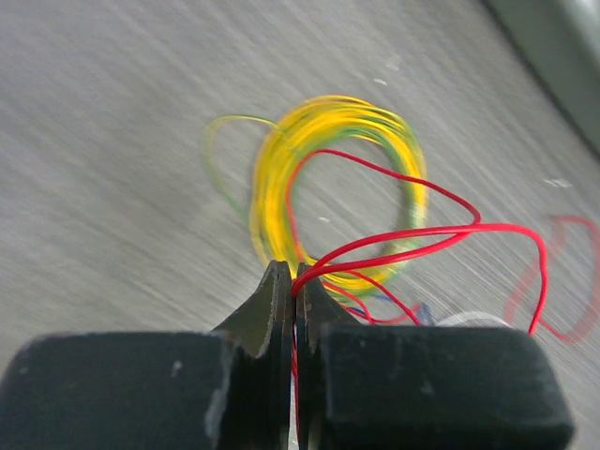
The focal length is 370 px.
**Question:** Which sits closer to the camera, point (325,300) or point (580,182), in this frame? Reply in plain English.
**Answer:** Point (325,300) and point (580,182) differ in depth, and the closer of them is point (325,300).

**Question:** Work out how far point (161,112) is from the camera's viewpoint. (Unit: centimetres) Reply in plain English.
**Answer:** The scene depth at point (161,112) is 20.6 centimeters.

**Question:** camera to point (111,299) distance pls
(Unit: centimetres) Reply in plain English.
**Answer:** Along the camera's viewing axis, point (111,299) is 20.5 centimeters out.

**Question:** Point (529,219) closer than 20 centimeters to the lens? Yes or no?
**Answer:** no

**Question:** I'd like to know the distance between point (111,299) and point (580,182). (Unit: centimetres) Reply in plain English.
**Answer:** A string stretched from point (111,299) to point (580,182) would measure 38.1 centimeters.

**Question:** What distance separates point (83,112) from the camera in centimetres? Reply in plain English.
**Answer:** Point (83,112) has a depth from the camera of 19.3 centimeters.

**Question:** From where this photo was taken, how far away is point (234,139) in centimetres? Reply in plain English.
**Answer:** The distance between the lens and point (234,139) is 22.0 centimeters.

